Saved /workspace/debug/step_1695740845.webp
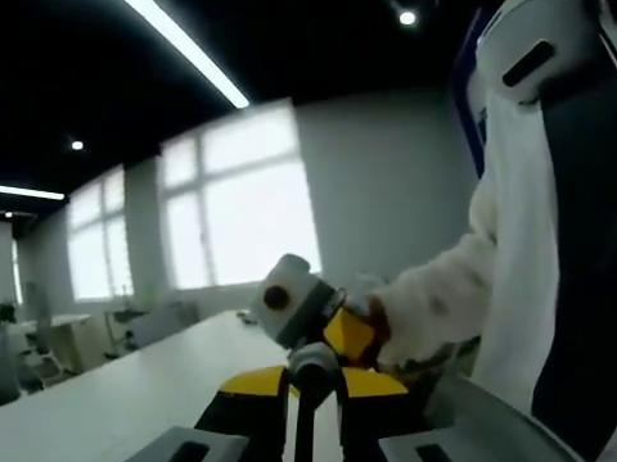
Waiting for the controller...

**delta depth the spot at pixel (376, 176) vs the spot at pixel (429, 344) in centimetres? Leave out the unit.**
203

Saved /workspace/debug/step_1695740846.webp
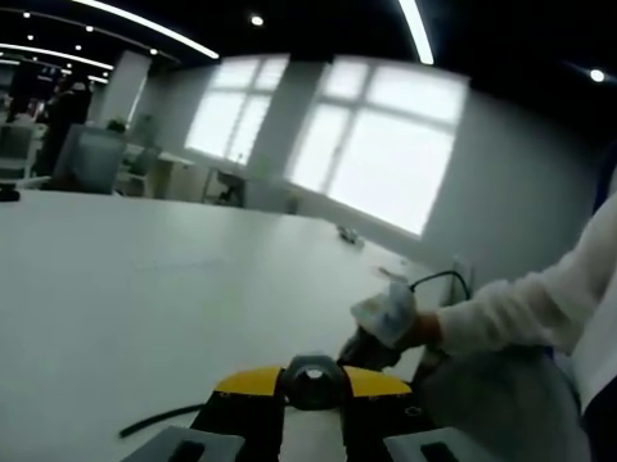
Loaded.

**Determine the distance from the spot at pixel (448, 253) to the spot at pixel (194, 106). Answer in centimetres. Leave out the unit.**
444

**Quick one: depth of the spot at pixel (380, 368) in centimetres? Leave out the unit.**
32

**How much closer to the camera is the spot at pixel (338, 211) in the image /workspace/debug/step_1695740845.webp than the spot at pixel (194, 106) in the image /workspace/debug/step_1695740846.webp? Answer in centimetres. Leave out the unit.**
171

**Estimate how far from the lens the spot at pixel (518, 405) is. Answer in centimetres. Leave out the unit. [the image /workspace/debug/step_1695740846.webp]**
20

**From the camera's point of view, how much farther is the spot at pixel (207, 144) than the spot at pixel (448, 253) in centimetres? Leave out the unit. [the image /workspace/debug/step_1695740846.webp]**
164

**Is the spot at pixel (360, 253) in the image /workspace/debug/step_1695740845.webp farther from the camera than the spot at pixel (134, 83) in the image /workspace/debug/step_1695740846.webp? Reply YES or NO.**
NO.

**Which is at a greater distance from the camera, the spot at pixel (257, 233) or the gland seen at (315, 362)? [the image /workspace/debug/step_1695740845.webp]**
spot at pixel (257, 233)

